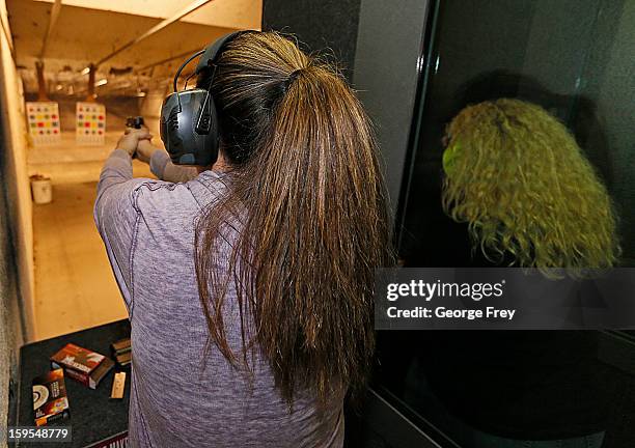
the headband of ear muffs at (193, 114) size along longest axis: 21.7 cm.
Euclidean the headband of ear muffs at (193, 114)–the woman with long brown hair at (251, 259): 25.8 cm.
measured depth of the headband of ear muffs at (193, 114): 70.3 cm.
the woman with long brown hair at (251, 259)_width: 40.7 cm.
